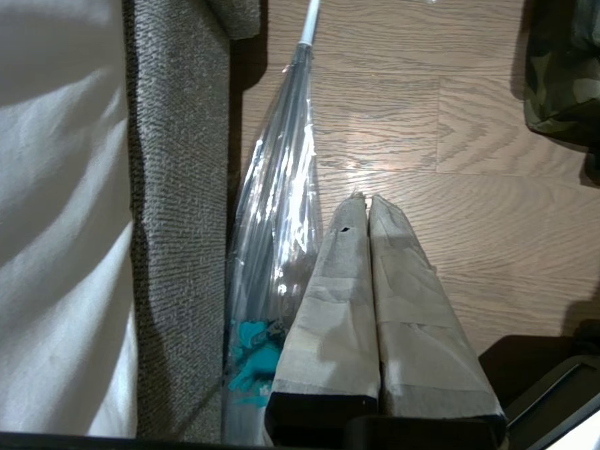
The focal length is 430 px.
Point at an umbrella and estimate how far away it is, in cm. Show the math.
Position in the image: (278, 230)
Edge pixels: (236, 213), (320, 228)
Span in the image = sqrt((320 - 236)**2 + (228 - 213)**2) = 85 px
Real span ~ 11.1 cm
Depth = focal length * real span / span in the image = 430 * 11.1 / 85 = 56.2 cm
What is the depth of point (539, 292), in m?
0.584
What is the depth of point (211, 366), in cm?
42.5
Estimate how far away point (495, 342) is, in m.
0.588
